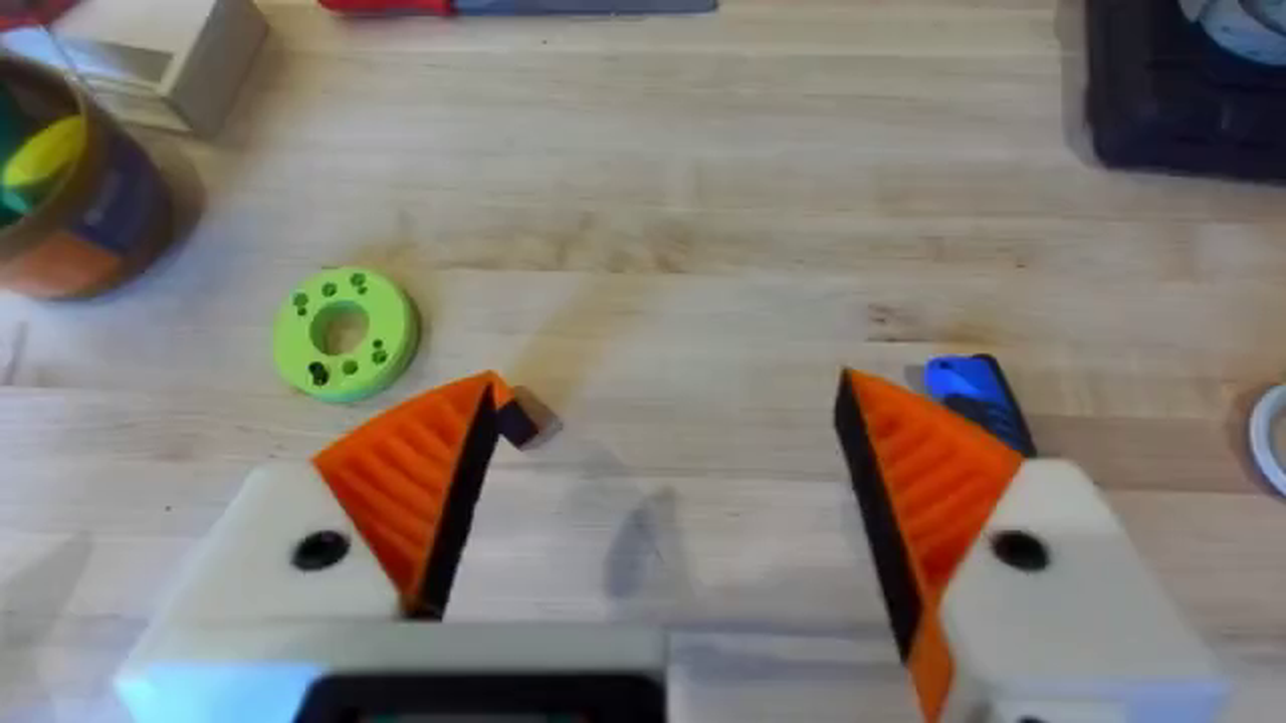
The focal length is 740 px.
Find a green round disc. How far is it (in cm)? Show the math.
Pixel: (350, 292)
Edges: (274, 334), (418, 334)
Size in pixels = 418 - 274 = 144 px
True size ≈ 9.2 cm
Depth = focal length * true size / size in pixels = 740 * 9.2 / 144 = 47.3 cm
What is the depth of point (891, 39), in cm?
55.8
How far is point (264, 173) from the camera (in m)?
0.536
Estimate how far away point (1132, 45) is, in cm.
48.2
